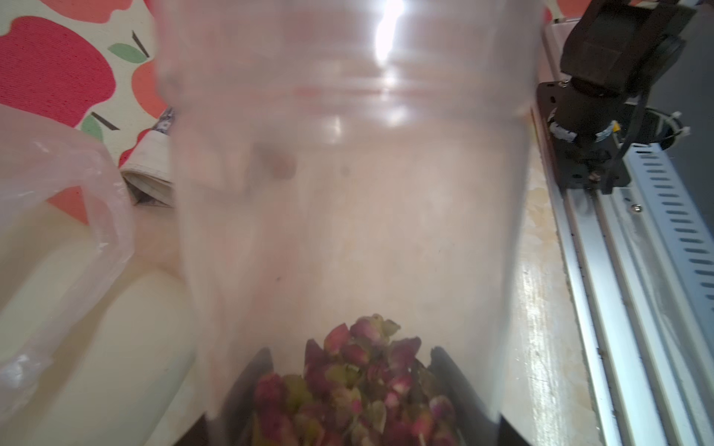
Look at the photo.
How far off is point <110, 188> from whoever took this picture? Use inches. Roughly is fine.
7 inches

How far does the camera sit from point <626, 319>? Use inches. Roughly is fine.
9 inches

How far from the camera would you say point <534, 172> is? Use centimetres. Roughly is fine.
34 centimetres

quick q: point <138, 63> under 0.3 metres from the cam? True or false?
false

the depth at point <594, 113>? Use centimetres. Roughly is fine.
29 centimetres

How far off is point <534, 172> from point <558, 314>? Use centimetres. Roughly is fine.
18 centimetres

